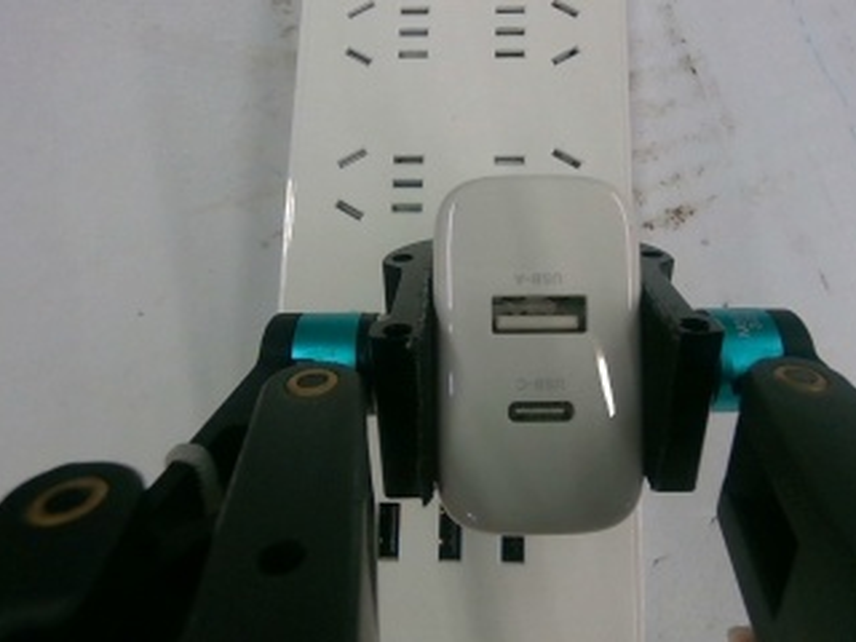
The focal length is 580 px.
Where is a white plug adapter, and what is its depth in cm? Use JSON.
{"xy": [536, 282], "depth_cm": 9.7}
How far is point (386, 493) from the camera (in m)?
0.094
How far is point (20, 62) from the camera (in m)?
0.185
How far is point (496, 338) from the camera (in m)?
0.096
